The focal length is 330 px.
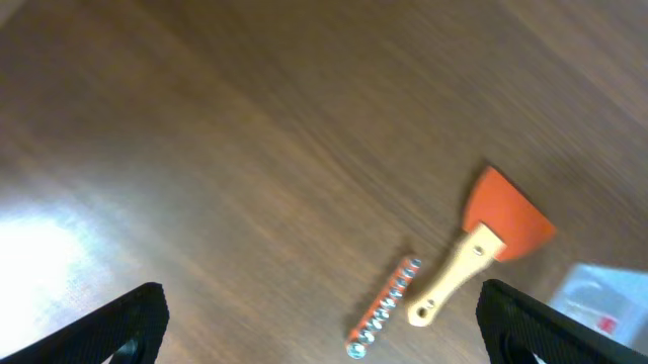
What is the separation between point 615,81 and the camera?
1.251 feet

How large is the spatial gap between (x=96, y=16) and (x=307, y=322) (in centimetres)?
40.8

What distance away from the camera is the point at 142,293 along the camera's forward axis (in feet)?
0.28

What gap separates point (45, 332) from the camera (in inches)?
13.30

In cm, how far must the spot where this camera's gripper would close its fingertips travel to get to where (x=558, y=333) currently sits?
5.6

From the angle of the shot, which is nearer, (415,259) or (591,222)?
(415,259)

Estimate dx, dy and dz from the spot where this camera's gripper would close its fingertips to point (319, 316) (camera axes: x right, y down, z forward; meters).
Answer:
(-0.005, 0.110, 0.255)

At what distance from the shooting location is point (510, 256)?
351mm

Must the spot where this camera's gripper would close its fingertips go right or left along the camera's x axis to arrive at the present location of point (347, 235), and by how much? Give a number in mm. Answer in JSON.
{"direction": "right", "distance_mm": 25}

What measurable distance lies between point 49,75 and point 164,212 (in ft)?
0.65

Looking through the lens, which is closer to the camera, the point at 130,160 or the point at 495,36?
the point at 130,160

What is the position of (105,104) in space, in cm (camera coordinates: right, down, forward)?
(-23.9, -8.5, 35.5)

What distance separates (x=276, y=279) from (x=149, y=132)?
210 mm

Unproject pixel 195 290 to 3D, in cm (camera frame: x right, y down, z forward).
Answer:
(-13.7, 11.4, 34.6)

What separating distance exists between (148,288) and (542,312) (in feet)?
0.32

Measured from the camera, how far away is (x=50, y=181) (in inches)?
13.67

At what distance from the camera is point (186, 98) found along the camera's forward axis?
359 millimetres

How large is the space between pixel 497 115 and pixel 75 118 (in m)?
0.47

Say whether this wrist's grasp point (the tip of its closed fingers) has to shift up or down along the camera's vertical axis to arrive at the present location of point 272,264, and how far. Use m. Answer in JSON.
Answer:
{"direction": "down", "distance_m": 0.053}

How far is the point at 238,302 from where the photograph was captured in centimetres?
34.8

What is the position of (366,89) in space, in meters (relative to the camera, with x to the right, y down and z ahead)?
(0.046, -0.105, 0.368)

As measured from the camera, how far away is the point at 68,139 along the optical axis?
351 millimetres

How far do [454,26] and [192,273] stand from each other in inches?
15.82

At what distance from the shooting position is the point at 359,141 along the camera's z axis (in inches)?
14.30

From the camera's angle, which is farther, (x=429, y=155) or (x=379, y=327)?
(x=429, y=155)
